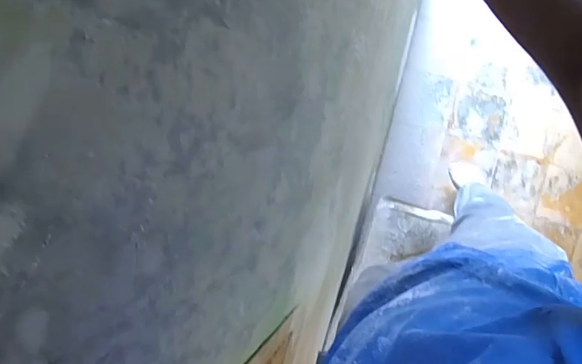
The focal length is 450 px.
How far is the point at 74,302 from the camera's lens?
0.176 metres

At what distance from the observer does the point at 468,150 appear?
60.43 inches

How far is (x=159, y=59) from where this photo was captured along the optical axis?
198 mm

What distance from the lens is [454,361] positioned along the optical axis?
27.0 cm

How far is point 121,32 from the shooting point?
0.541 ft

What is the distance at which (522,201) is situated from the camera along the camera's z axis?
1523mm

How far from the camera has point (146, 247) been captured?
9.03 inches

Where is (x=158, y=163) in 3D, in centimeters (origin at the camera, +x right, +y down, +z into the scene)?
(-6.8, -1.0, 22.1)

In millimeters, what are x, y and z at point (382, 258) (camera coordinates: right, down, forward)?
(273, 227, 1309)

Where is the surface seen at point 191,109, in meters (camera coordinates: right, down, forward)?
(-0.055, -0.040, 0.241)

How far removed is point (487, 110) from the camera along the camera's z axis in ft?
4.860

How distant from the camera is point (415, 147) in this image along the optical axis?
1565mm

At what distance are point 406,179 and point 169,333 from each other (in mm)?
1381
